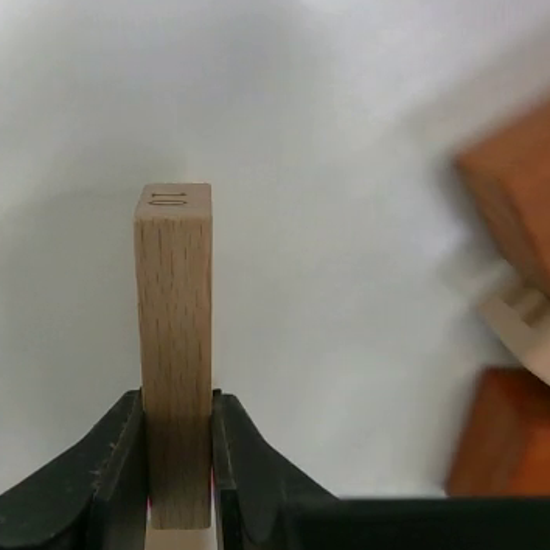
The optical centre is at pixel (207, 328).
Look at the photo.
Q1. In the camera's frame, with x forward, y left, z up, what is the (x, y, z) position of the reddish-brown arch in cm?
A1. (10.9, -6.0, 2.8)

